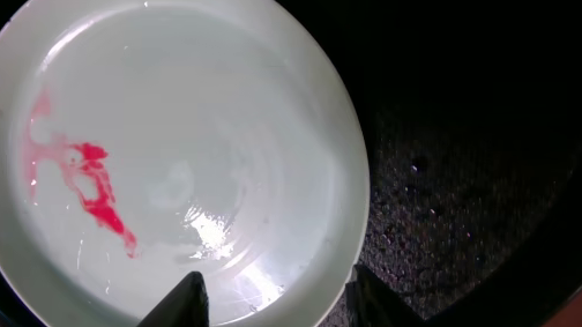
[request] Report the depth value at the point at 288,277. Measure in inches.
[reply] About 6.6 in from the camera.
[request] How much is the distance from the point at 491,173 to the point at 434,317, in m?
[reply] 0.067 m
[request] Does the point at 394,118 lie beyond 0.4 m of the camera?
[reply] nope
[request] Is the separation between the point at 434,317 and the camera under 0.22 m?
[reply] yep
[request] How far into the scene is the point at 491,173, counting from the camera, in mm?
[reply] Depth: 154 mm.
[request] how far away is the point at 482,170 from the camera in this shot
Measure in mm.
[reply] That's 154 mm.
